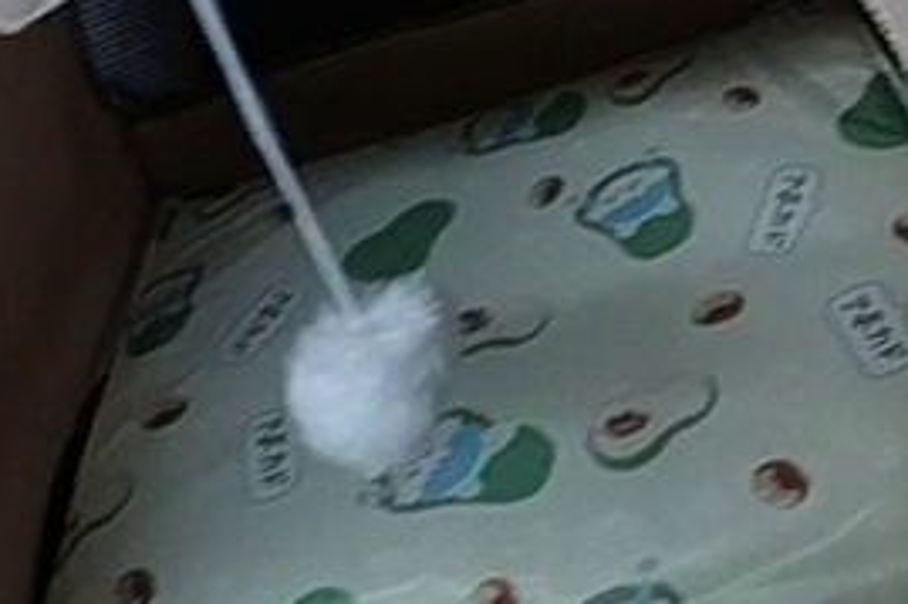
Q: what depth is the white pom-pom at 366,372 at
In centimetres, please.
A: 23.5 cm
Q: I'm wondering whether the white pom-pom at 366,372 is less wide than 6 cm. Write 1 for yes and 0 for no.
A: 1
